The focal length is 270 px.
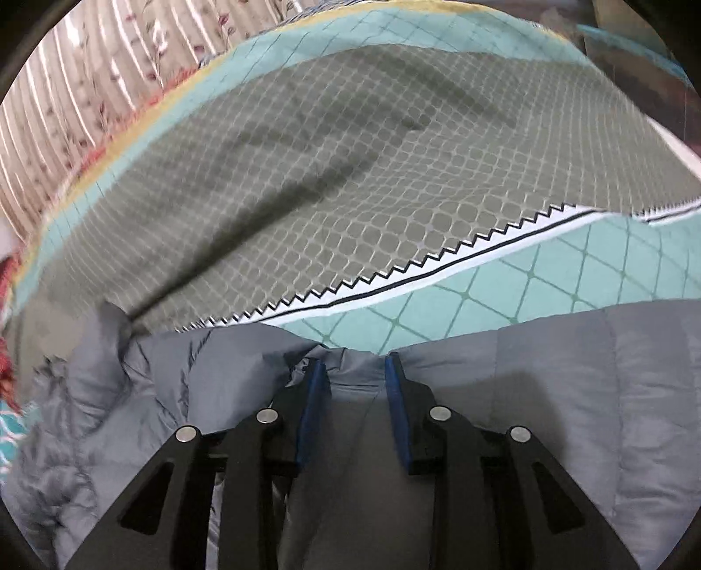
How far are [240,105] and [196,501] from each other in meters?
0.241

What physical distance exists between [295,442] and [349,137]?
204mm

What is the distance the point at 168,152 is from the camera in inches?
6.71

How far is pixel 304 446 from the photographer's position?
71 mm

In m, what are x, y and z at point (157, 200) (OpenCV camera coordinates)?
(-0.172, -0.087, 0.181)

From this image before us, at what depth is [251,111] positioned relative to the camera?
6.44 inches

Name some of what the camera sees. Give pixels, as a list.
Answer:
- bed (548,281)

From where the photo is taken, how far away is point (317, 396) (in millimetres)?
96

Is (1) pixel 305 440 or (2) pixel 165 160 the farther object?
(2) pixel 165 160

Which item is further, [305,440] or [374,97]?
[374,97]

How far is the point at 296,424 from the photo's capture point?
0.075m

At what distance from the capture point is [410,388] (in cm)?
9.3

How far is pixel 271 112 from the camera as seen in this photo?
0.546ft

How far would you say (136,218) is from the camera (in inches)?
7.03

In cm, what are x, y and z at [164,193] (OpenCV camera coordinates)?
(-16.4, -9.2, 18.1)

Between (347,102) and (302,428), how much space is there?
0.706 feet

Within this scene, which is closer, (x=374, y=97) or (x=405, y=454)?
(x=405, y=454)

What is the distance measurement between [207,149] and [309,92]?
94 mm
